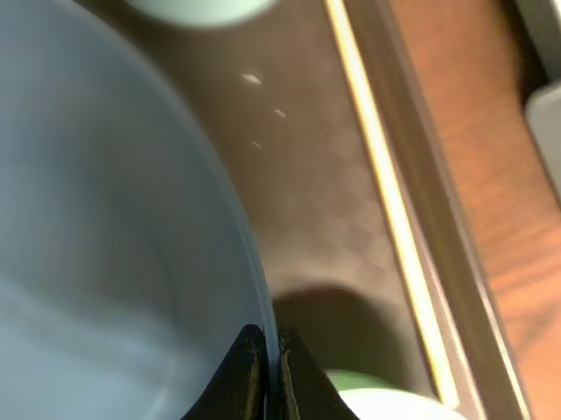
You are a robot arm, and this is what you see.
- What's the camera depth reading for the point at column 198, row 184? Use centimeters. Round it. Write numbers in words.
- Twelve centimetres
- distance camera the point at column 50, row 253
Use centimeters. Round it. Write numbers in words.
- Fourteen centimetres
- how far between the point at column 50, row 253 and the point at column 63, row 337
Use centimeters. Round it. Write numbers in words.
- Three centimetres
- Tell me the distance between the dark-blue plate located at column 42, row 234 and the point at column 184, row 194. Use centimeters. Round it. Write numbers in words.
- Six centimetres
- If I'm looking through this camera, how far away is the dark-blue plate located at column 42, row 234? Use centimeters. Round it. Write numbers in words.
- Fourteen centimetres
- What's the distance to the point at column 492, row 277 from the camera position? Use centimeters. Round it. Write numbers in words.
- Eighteen centimetres
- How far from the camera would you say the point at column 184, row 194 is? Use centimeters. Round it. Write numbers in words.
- Twelve centimetres
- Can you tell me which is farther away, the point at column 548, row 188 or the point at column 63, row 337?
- The point at column 548, row 188
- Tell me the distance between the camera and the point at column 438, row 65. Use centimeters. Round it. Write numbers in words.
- Eighteen centimetres
